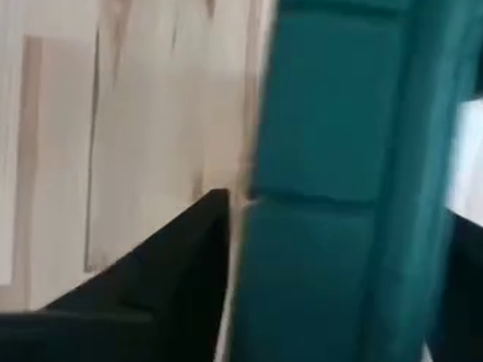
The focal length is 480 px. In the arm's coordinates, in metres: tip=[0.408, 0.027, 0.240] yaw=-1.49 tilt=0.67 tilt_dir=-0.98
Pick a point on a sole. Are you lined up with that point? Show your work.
Sole: pixel (348, 161)
Where the gripper would land if lowered straight down: (77, 136)
Error right in the picture ≈ -0.025 m (measured parallel to the ground, though from here the point appears right of the landing spot)
Error up in the picture ≈ 0.016 m (measured parallel to the ground, though from here the point appears below the landing spot)
Picture right, in the arm's axes = (cos(yaw), sin(yaw)) = (cos(-1.49), sin(-1.49)) = (0.081, -0.997)
Picture up, in the arm's axes = (-sin(yaw), cos(yaw)) = (0.997, 0.081)
Move = error right * picture right + error up * picture up = -0.025 * (0.081, -0.997) + 0.016 * (0.997, 0.081) = (0.014, 0.026) m
Goal = tip + move = (0.408, 0.027) + (0.014, 0.026) = (0.422, 0.053) m
Distance to move = sqrt(0.014^2 + 0.026^2) = 0.030 m
Lined up (within 0.02 m)? 0.030 >= 0.02, so no
